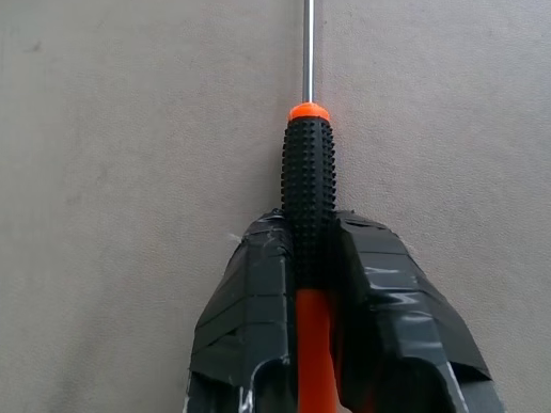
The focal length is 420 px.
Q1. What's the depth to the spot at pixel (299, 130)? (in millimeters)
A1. approximately 107 mm

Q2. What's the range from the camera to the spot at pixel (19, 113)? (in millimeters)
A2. approximately 124 mm

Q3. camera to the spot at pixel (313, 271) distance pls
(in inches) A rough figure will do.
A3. approximately 4 in

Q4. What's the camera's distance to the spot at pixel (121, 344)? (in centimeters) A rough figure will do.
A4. approximately 10 cm

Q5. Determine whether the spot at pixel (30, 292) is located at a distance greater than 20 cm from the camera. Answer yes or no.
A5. no

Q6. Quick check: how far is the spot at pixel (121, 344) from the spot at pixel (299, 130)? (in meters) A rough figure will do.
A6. approximately 0.07 m

